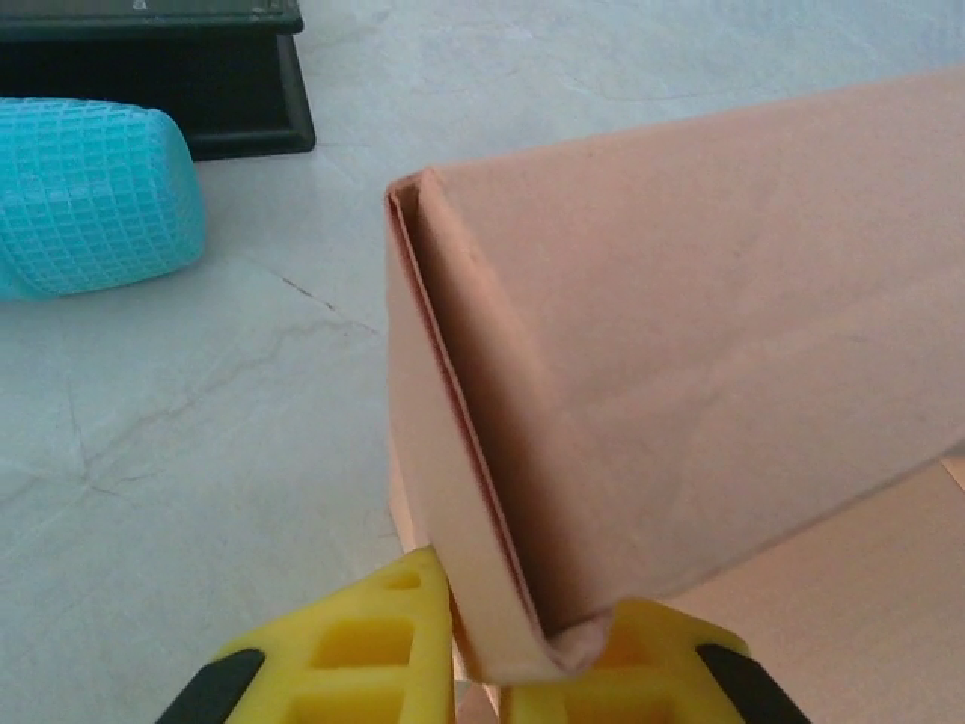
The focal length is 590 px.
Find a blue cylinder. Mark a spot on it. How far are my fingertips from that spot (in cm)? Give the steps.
Where the fingertips would meet: at (479, 588), depth ~ 9.3 cm
Blue cylinder: at (101, 204), depth ~ 12.6 cm
Forward = object depth - fingertip depth = 12.6 - 9.3 = 3.3 cm
Right of the fingertips ~ -8.1 cm
Down from the fingertips ~ -6.9 cm
Total distance = sqrt(forward**2 + right**2 + down**2) = sqrt(3.3**2 + (-8.1)**2 + (-6.9)**2) = 11.1 cm
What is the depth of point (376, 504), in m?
0.137
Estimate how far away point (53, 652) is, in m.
0.114
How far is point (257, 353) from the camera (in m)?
0.151
